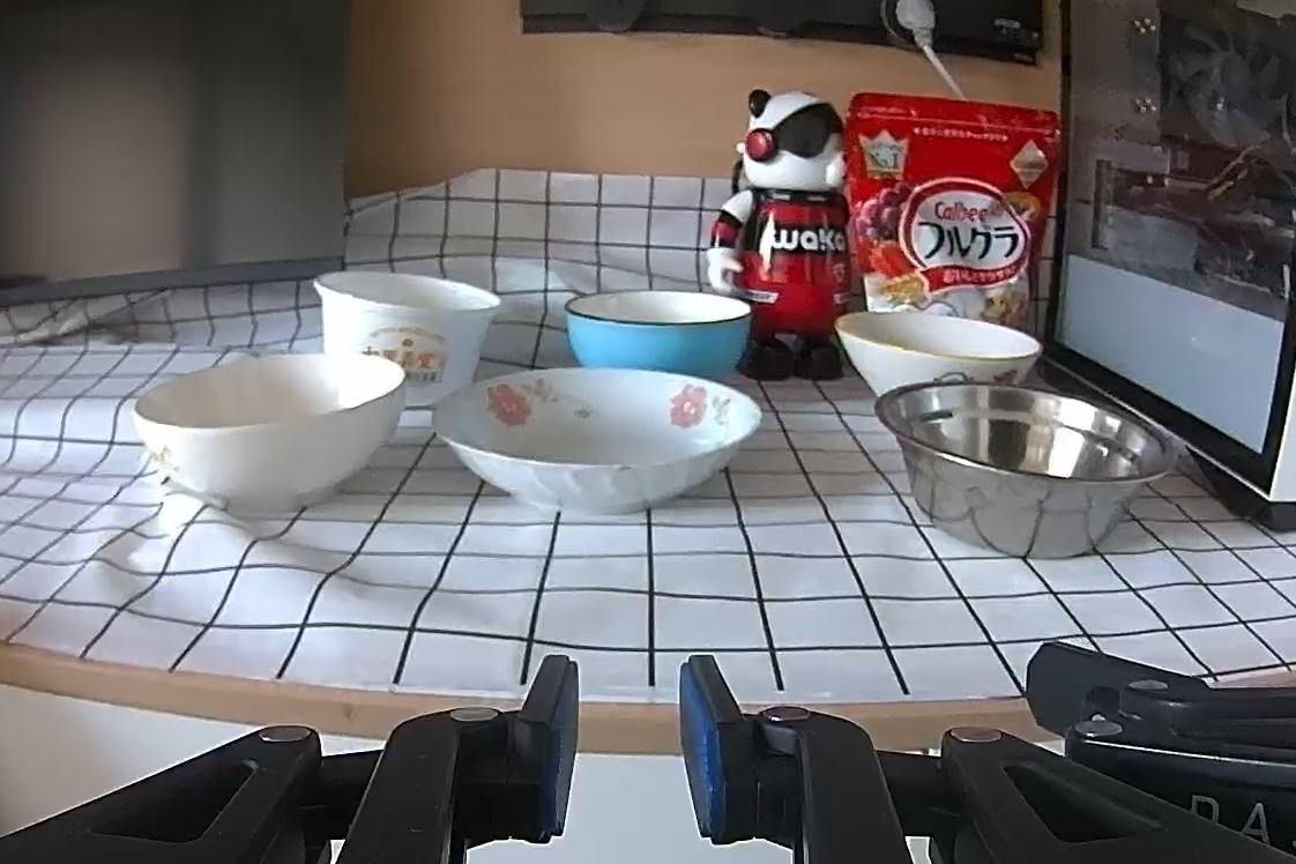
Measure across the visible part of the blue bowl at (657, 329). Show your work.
Physical size ~ 12.9 cm
Edge pixels: (565, 322), (747, 340)
Size in the image = sqrt((747 - 565)**2 + (340 - 322)**2) = 183 px
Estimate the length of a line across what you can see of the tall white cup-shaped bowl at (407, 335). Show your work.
Physical size ~ 12.5 cm
Edge pixels: (321, 302), (479, 359)
Size in the image = sqrt((479 - 321)**2 + (359 - 302)**2) = 168 px
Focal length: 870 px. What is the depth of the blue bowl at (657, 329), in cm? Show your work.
Depth = focal length * physical size / size in the image = 870 * 12.9 / 183 = 61.3 cm
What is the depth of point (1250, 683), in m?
0.286
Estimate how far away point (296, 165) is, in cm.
66.0
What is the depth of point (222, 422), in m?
0.504
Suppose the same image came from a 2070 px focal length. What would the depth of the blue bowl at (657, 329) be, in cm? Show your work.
Depth = focal length * physical size / size in the image = 2070 * 12.9 / 183 = 145.9 cm
